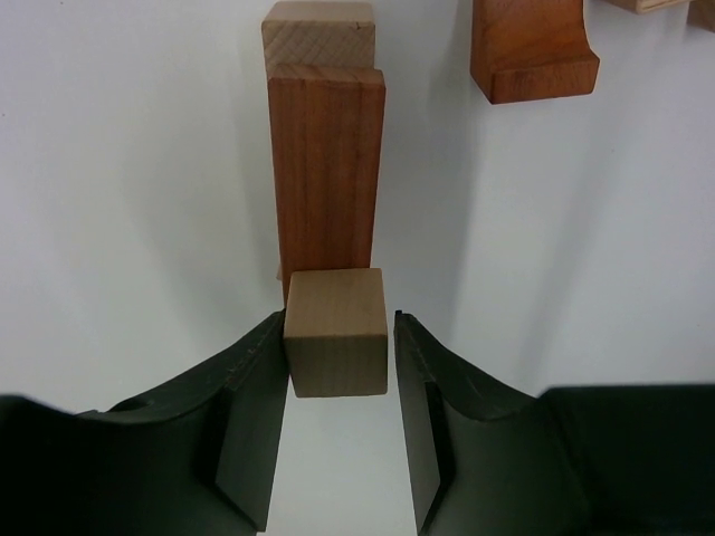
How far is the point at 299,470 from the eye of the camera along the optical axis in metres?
0.33

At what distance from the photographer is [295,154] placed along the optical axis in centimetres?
11.9

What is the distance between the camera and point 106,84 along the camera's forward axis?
0.15 meters

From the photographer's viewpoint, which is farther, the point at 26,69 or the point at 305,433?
the point at 305,433

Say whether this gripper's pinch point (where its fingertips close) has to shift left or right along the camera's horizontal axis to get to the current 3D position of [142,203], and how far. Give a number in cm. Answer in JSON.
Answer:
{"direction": "left", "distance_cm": 8.3}

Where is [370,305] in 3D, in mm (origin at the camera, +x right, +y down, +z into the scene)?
(3, 11, 133)

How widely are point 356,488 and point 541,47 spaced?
0.34 meters

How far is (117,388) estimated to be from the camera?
259 mm

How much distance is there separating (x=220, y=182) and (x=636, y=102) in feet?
0.52

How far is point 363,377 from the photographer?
136 millimetres

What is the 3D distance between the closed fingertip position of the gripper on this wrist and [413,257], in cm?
6.4

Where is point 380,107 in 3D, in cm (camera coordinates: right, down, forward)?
(0.5, -4.1, 11.2)

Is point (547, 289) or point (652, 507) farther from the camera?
point (547, 289)

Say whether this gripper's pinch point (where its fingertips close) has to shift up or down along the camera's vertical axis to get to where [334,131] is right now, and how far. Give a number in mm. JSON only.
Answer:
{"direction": "up", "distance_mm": 55}

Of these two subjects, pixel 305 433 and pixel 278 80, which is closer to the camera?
pixel 278 80

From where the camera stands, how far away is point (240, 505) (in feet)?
0.27

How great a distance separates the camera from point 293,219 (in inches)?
5.20

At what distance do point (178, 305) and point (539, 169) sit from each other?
6.96 inches

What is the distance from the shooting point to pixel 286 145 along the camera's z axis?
4.62 inches

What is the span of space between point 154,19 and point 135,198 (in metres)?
0.07

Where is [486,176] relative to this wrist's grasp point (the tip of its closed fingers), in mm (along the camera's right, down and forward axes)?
(56, -55, 25)

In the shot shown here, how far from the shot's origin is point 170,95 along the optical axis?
15.1cm

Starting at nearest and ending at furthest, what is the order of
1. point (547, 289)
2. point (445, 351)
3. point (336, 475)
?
point (445, 351), point (547, 289), point (336, 475)

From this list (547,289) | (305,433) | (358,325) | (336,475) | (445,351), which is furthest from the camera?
(336,475)

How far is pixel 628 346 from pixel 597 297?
0.164 ft

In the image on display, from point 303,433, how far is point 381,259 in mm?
158

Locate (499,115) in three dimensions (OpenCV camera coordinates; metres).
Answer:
(0.050, -0.056, 0.158)
